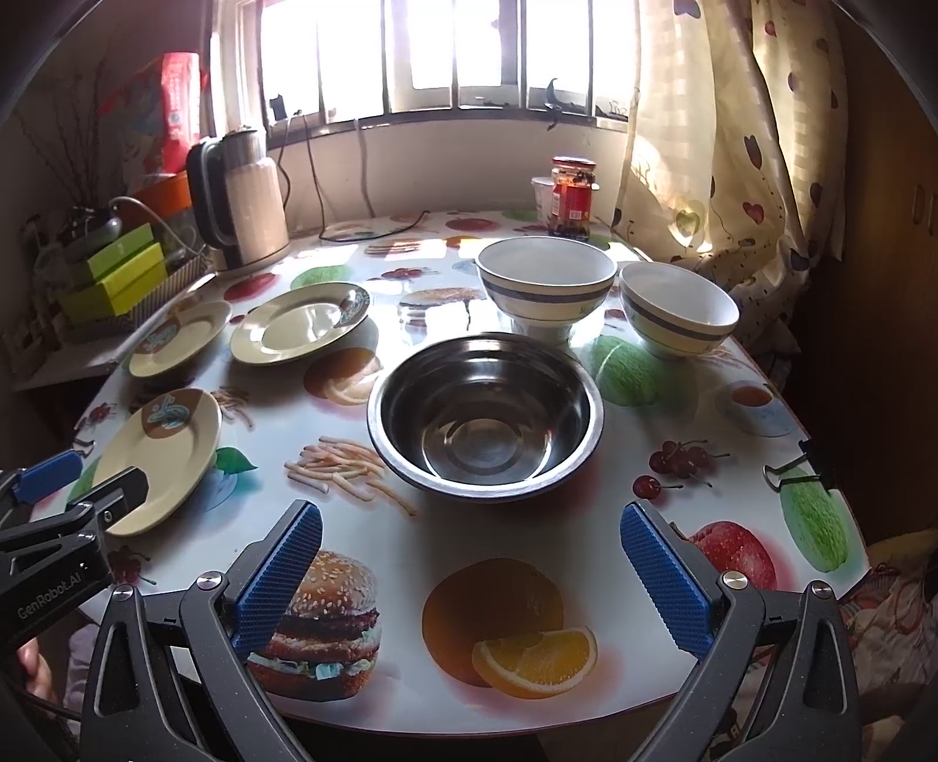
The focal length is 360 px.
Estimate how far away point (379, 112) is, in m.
0.552
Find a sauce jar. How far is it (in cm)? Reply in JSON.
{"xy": [572, 197], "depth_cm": 44.3}
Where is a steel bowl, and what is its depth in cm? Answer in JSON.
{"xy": [485, 414], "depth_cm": 23.4}
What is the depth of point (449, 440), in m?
0.222
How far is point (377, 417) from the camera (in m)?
0.187
